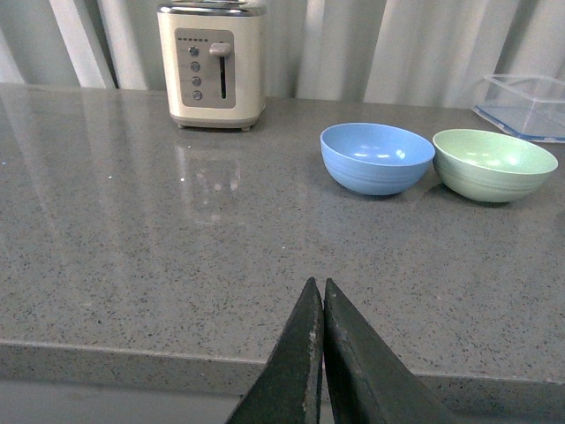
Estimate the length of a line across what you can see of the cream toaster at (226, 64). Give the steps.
Actual size ≈ 15.3 cm
Opposite edges: (164, 64), (264, 65)
Size in the image = √((264 - 164)² + (65 - 64)²) = 100 px
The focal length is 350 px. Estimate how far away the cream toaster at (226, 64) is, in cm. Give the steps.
Depth = focal length · actual size / size in the image = 350 · 15.3 / 100 = 53.5 cm
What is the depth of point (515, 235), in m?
0.363
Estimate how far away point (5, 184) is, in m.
0.409
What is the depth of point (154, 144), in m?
0.529
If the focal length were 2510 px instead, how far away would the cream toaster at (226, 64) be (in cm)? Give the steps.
Depth = focal length · actual size / size in the image = 2510 · 15.3 / 100 = 384.0 cm
